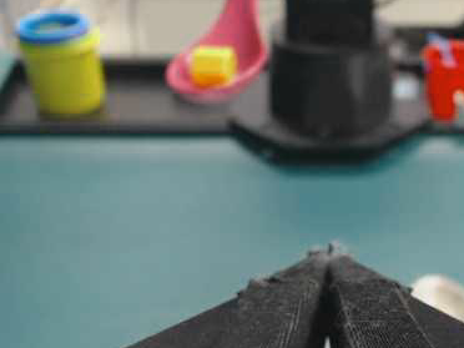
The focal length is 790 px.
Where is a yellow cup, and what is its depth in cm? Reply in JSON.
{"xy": [62, 61], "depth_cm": 70.8}
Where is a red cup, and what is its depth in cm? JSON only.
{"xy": [454, 77], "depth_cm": 76.1}
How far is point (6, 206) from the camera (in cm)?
61.8
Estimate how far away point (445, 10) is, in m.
1.151
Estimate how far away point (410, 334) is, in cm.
7.8
